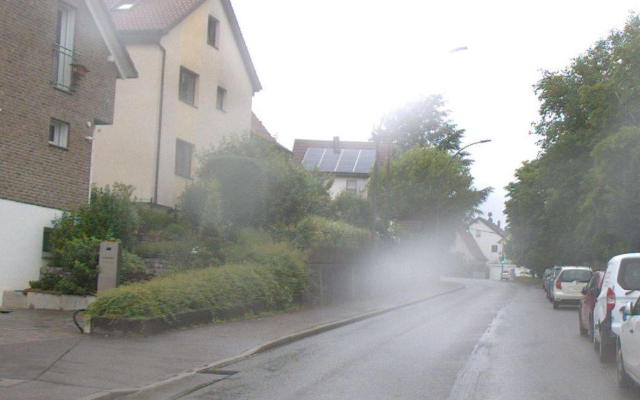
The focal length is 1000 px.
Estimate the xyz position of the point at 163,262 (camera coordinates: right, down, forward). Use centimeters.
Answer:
(-430, 165, 2805)

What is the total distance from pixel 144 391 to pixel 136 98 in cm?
2854

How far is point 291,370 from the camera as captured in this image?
573 inches

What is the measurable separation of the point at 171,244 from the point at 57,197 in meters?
3.51

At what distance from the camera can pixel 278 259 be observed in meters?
27.9

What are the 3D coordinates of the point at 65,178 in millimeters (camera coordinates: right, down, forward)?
(-6874, -539, 27958)

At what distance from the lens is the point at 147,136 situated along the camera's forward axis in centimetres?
3914

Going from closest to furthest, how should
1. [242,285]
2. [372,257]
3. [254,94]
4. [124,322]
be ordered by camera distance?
[124,322] → [242,285] → [372,257] → [254,94]

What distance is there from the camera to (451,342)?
20.2 metres

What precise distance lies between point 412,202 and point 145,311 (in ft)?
190

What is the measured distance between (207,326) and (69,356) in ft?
20.7

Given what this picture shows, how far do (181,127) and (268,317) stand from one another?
16.9 m

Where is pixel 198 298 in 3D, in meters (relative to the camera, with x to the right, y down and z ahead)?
(-2.51, 1.95, 20.96)

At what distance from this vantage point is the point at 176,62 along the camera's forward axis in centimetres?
4032

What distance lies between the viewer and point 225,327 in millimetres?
21641

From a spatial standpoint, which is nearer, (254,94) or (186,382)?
(186,382)

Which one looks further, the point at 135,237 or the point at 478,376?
the point at 135,237

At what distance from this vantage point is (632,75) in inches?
1898

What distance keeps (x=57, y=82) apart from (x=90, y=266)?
5981mm

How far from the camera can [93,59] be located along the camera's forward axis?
29.1m

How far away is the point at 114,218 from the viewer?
88.2 feet

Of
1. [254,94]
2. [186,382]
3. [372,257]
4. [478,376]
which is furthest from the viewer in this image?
[254,94]

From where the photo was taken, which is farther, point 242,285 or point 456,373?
point 242,285
